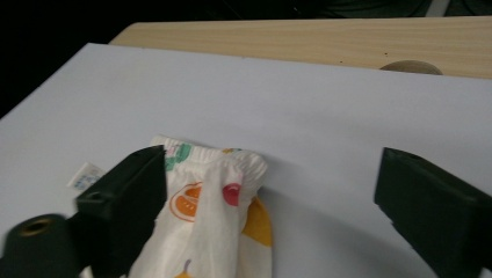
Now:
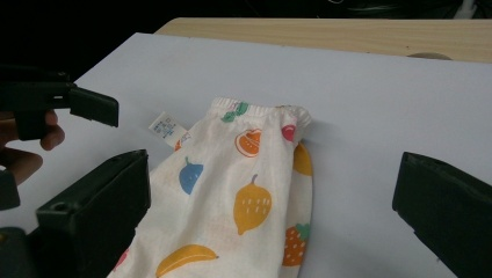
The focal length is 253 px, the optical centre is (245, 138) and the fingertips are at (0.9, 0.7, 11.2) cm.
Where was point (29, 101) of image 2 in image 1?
out of view
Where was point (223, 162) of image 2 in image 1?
[158, 232]
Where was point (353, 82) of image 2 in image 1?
[321, 107]
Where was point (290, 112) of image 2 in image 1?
[236, 163]
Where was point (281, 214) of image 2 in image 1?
out of view
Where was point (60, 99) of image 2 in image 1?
out of view
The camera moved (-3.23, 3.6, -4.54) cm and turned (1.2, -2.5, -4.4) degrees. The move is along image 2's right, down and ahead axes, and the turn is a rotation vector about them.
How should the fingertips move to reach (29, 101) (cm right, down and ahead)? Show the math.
In image 1: out of view, so can't triangulate
Estimated depth ≈ 18.7 cm
Right of the camera = (x - centre x) × depth / focal length = (29 - 245) × 18.7 / 253 = -16.0 cm
Down from the camera = (y - centre y) × depth / focal length = (101 - 138) × 18.7 / 253 = -2.7 cm
From the fingertips = (right, down, depth) - fingertips = (-16.0, -2.7, 18.7) - (0.9, 0.7, 11.2) = (-16.9, -3.4, 7.5) cm
If I closed now, would that point be between the fingertips? no
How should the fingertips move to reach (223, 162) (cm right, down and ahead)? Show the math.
In image 1: (158, 232)
Lens distortion: small
With the camera's turn undone = (158, 232) rotated by (-1.2, 2.5, 4.4) degrees = (162, 230)
Shift in y = 230 - 162 = 68 px
Pixels from centre = 230 - 138 = 92 px
Depth = (focal length × move down - pixels from centre × move ahead) / shift = (253 × 3.6 - 92 × (-4.54)) / 68 = (910.8 - (-417.68)) / 68 = 1328.48 / 68 = 19.5 cm
Right of the camera = (x - centre x) × depth / focal length = (223 - 245) × 19.5 / 253 = -1.7 cm
Down from the camera = (y - centre y) × depth / focal length = (162 - 138) × 19.5 / 253 = 1.8 cm
From the fingertips = (right, down, depth) - fingertips = (-1.7, 1.8, 19.5) - (0.9, 0.7, 11.2) = (-2.6, 1.1, 8.3) cm
If I closed now, would that point be between the fingertips? no
